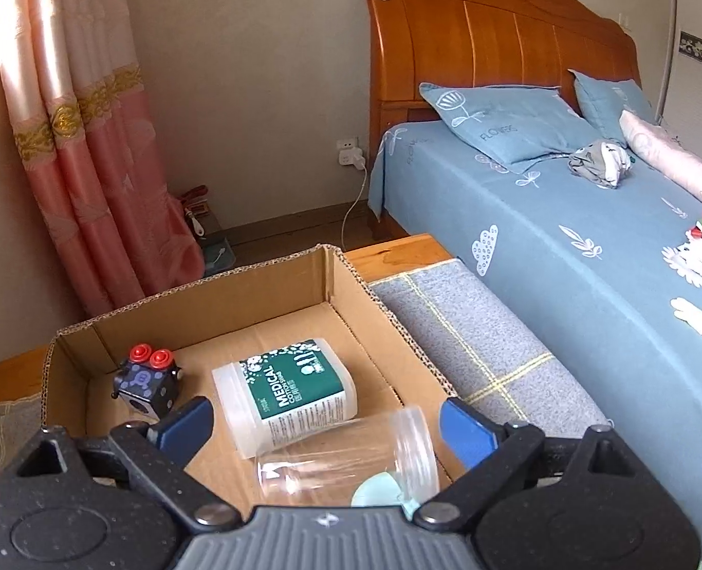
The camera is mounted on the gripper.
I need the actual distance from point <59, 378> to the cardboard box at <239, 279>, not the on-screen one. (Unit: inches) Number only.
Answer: 6.7
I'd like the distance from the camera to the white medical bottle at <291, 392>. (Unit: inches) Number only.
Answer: 8.9
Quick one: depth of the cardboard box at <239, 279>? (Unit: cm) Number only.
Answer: 30.3
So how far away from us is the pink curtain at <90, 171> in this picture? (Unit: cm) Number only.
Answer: 47.2
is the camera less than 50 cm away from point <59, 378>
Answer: yes
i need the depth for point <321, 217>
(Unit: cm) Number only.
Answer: 149.2
